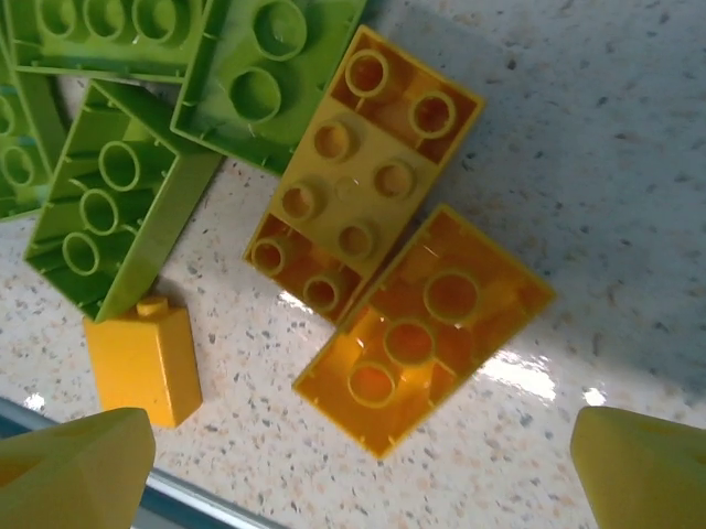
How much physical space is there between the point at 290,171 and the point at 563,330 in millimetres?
81

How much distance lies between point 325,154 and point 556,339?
0.08 meters

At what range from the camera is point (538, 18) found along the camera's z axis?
0.316ft

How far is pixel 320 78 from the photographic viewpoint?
0.344 feet

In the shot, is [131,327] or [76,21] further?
[131,327]

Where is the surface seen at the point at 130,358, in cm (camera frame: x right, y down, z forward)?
(-7.4, 3.0, 14.1)

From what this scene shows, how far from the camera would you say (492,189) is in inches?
4.30

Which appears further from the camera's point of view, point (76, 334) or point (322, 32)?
point (76, 334)

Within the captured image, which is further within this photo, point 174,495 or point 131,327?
point 174,495

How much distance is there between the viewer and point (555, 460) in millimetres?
124

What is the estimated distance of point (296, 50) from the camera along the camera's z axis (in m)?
0.10

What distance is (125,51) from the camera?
0.12 m

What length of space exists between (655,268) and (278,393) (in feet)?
0.38

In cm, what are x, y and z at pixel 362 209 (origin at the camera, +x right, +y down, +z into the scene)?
(0.2, -1.4, 10.0)

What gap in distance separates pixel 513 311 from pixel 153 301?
0.365 feet

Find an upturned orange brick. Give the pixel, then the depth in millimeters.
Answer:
[425, 332], 107 millimeters

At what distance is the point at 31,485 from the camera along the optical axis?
0.06 meters

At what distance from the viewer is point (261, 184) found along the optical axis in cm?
12.7
